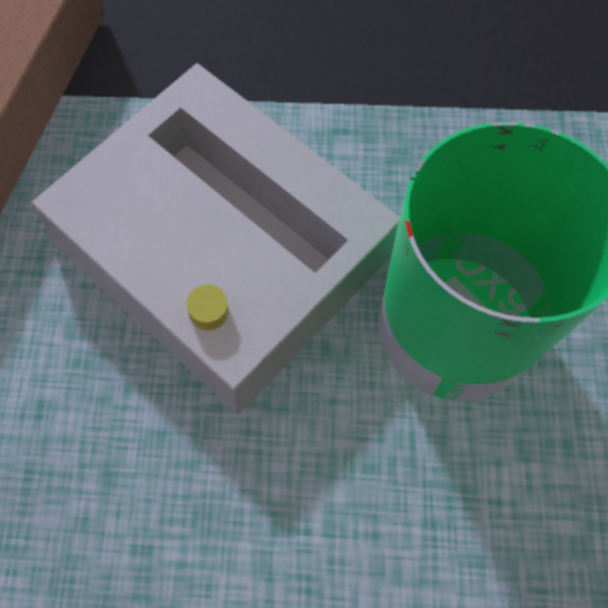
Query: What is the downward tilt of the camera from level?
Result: Around 67°.
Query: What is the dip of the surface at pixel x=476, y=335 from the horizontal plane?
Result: Around 88°.
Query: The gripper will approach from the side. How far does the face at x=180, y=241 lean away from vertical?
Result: Around 90°.
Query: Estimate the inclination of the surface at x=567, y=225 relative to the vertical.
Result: Around 2°.
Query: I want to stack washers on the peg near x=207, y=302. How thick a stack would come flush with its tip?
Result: Around 7mm.
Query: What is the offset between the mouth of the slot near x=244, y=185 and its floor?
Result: Around 24mm.
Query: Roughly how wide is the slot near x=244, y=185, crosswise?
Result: Around 17mm.
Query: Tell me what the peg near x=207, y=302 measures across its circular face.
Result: Around 13mm.
